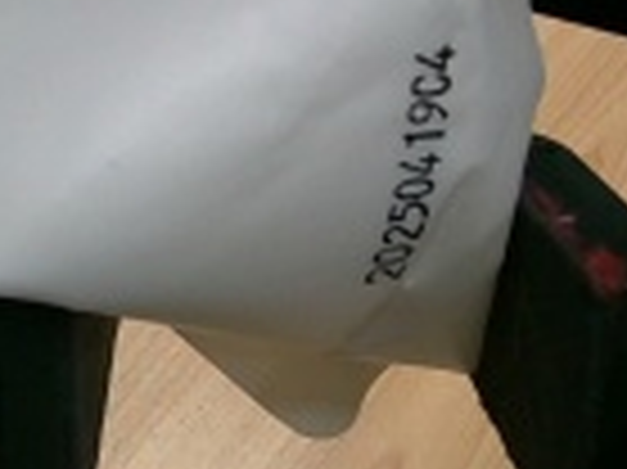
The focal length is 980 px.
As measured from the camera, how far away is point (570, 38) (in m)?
0.386

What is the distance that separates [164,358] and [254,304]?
178 mm

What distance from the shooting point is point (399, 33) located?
0.216 ft

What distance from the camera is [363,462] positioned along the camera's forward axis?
22.7 cm

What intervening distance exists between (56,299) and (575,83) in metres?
0.318

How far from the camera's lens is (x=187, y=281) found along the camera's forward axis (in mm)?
69

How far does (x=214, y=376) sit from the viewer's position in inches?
9.54

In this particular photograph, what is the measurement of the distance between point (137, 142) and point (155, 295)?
1.2 centimetres

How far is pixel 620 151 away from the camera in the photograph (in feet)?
1.078

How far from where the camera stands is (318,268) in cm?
7.2

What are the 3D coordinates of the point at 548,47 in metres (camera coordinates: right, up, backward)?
(0.087, 0.071, -0.379)

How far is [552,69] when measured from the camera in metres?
0.368

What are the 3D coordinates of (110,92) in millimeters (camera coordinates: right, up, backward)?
(-14, 10, -64)

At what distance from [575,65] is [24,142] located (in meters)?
0.331

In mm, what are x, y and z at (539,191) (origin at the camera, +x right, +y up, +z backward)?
(19, 4, -86)

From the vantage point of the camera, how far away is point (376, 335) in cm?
8.1

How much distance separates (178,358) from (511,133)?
7.17 inches
